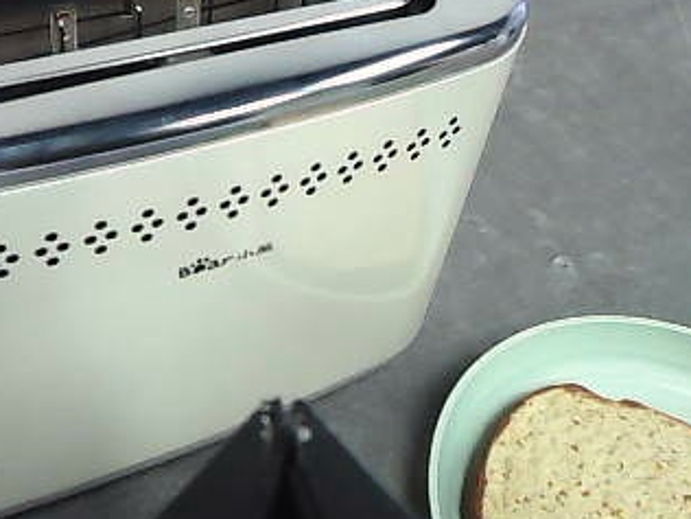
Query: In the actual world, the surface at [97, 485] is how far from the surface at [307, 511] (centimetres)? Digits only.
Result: 28.4
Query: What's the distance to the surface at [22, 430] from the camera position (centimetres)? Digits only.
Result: 31.7
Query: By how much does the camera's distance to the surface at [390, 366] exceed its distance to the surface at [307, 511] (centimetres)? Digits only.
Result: 34.8
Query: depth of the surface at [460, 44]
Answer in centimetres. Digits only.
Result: 29.6
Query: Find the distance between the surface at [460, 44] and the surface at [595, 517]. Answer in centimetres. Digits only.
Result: 20.0
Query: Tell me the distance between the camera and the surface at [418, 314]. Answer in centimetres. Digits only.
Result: 40.9
